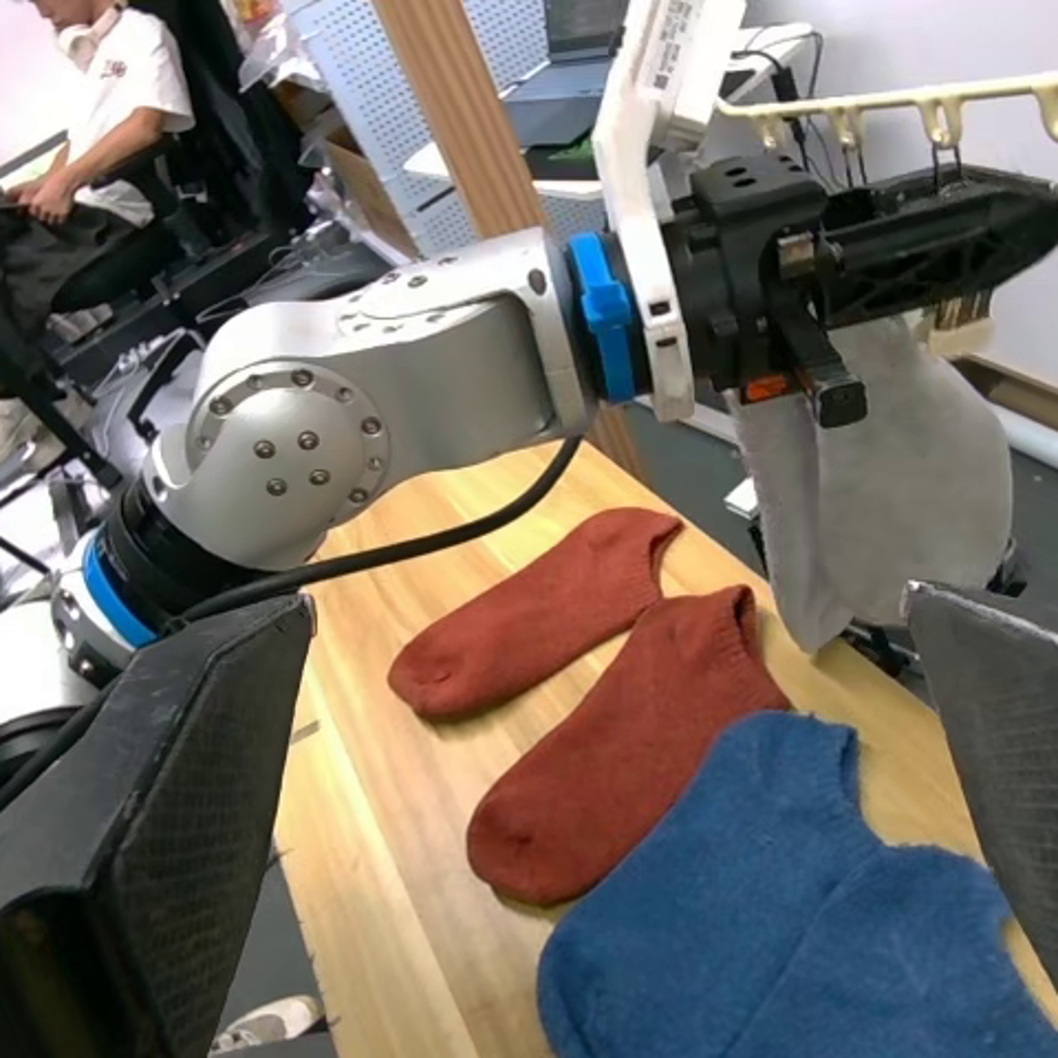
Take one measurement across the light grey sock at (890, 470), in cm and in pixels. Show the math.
Real span ≈ 9.8 cm
Edge pixels: (759, 514), (1004, 432)
Span in pixels = √((1004 − 759)² + (514 − 432)²) = 258 px
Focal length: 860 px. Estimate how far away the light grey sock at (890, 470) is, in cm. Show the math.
Depth = focal length × real span ÷ span in pixels = 860 × 9.8 ÷ 258 = 32.7 cm
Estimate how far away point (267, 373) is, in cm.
23.6
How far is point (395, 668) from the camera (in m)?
0.503
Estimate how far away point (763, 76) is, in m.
1.100
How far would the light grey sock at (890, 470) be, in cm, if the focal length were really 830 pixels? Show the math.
Depth = focal length × real span ÷ span in pixels = 830 × 9.8 ÷ 258 = 31.5 cm
